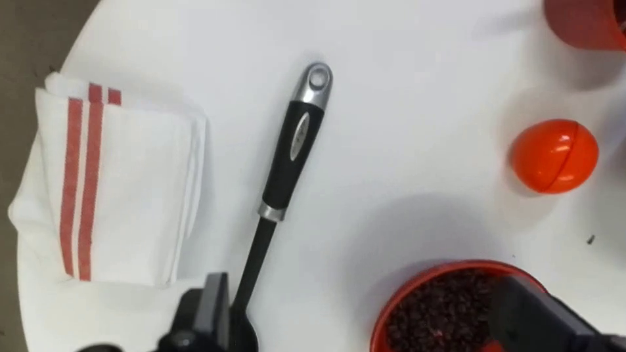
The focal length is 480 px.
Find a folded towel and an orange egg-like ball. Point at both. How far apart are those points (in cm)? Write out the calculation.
Folded towel: pixel (135, 190), depth ≈ 36.6 cm
Orange egg-like ball: pixel (554, 156), depth ≈ 36.4 cm
Gap in the image plane ≈ 31.8 cm
Depth gap = 36.6 − 36.4 = 0.2 cm
Straight-line distance = √(gap in the image plane² + depth gap²) = √(31.8² + 0.2²) = 31.8 cm
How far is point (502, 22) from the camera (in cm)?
37.6
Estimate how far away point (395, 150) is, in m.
0.413
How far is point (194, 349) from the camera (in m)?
0.111
